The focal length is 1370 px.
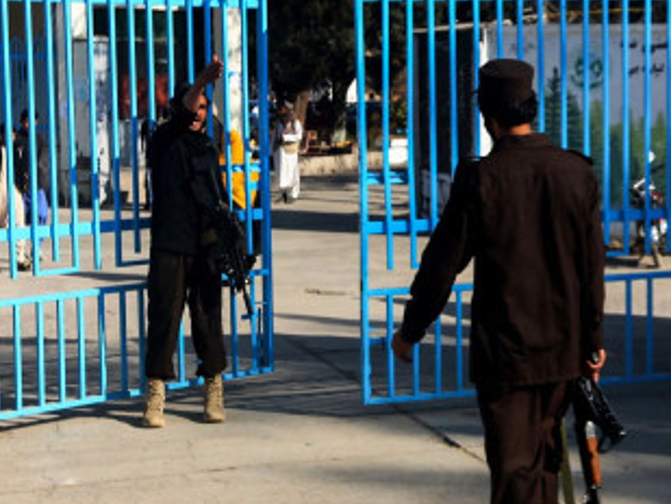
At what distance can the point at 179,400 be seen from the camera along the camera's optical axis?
786 centimetres

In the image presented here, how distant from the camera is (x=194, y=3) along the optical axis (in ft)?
23.7

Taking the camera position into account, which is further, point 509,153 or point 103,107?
point 103,107

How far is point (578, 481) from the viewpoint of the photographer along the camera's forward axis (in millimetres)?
6373

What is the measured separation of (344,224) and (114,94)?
1155 cm

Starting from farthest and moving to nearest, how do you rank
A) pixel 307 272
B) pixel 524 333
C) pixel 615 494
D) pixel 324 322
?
pixel 307 272 → pixel 324 322 → pixel 615 494 → pixel 524 333

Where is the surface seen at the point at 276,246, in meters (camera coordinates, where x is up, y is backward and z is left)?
(0.06, -15.66, 0.66)

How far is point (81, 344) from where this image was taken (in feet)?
22.5

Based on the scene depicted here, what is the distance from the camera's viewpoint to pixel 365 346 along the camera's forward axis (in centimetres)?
706

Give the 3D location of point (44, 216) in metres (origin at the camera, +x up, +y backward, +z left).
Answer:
(0.38, -14.60, 3.02)

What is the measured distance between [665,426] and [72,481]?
9.67ft

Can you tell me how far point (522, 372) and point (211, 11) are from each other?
3901mm

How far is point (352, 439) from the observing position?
6.87 metres

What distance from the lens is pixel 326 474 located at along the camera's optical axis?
625 centimetres

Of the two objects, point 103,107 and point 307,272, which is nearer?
point 307,272

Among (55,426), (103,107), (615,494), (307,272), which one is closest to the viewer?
(615,494)

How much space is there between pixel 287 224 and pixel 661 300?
24.8 ft

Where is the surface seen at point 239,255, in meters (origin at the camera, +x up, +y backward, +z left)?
(-0.02, -7.17, 0.49)

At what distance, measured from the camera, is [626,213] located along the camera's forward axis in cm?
725

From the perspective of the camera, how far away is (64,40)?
7.06 meters

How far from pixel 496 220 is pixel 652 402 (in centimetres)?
361

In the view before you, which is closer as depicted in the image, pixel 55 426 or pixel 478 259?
pixel 478 259

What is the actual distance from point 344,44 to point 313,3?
3.54ft
